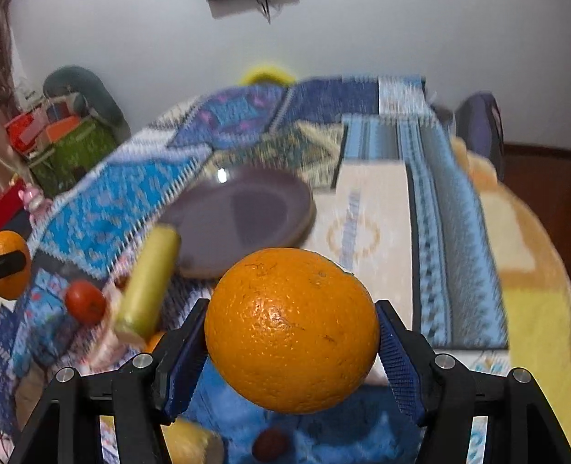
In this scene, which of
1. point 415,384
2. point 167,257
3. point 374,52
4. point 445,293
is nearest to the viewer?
point 415,384

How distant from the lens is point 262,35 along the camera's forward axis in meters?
1.09

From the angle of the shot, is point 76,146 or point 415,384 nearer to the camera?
point 415,384

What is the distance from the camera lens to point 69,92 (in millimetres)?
1108

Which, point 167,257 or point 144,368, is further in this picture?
point 167,257

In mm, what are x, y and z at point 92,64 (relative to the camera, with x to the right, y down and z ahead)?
(-1133, -980, 1155)

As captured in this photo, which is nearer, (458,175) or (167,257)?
(167,257)

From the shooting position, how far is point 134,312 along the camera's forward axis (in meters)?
0.20

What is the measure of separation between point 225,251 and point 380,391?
19.8 centimetres

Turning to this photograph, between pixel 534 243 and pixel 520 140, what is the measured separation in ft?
5.22

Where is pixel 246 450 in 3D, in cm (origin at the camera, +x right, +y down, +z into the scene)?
(-2.9, 15.3, 15.4)

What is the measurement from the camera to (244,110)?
0.57m

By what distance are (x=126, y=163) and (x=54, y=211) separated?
7.27 inches

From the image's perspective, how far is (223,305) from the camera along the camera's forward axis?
3.68 inches

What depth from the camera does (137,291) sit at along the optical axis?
0.21m

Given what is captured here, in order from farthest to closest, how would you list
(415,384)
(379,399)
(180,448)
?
1. (379,399)
2. (180,448)
3. (415,384)

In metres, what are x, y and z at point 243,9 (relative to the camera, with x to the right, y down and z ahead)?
(-0.199, -1.020, 0.997)

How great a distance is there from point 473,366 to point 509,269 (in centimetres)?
11.3

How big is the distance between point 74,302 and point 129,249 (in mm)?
112

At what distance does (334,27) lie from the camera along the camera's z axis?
102.8 cm

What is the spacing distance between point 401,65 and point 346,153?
1.07m

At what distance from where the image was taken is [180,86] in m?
1.29

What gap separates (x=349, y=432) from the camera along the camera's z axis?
0.15 meters
